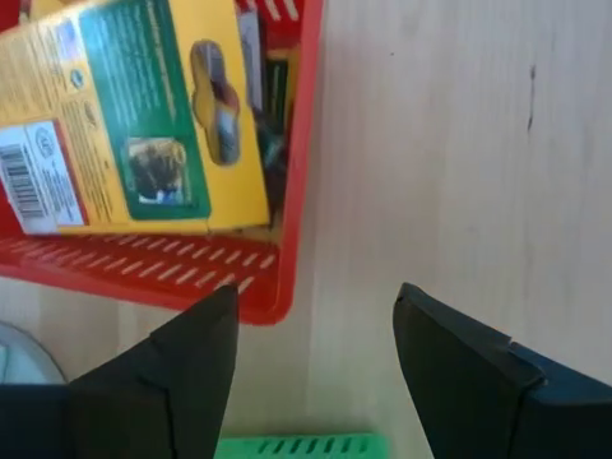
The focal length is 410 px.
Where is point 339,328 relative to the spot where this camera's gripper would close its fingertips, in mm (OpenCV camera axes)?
(12, 21, 63)

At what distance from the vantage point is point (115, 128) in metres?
0.12

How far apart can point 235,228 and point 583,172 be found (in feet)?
0.40

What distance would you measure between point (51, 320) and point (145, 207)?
122 mm

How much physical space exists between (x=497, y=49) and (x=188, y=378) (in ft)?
0.50

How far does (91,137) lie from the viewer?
12.8cm

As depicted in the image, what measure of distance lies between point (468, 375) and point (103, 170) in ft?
0.39

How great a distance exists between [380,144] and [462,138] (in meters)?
0.03

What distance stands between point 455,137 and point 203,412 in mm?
131

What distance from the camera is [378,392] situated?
173 millimetres

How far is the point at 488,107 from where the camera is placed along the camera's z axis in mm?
155

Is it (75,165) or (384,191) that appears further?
(384,191)

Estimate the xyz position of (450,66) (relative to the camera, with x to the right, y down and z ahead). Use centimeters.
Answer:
(5.3, -6.0, 15.6)

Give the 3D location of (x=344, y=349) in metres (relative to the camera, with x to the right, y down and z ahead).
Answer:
(0.016, 0.050, 0.174)

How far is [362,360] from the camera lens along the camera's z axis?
173 mm

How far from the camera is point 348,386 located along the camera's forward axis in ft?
0.57

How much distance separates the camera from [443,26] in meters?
0.15

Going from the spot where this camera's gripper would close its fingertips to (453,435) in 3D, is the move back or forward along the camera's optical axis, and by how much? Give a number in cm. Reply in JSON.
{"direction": "back", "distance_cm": 3.2}

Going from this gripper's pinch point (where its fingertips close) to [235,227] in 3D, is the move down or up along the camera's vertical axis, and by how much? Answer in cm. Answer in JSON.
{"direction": "up", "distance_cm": 2.1}

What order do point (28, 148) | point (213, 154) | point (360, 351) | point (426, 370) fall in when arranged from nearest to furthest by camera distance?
point (426, 370) → point (213, 154) → point (28, 148) → point (360, 351)

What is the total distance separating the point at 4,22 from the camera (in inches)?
6.18

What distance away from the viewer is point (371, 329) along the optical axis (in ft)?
0.56

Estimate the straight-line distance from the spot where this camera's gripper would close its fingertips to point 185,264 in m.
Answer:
0.06

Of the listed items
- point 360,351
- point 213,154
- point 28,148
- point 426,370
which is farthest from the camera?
point 360,351

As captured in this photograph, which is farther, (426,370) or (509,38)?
(509,38)

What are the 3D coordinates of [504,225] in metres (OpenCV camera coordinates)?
(0.073, -0.002, 0.157)

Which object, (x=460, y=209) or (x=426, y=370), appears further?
(x=460, y=209)
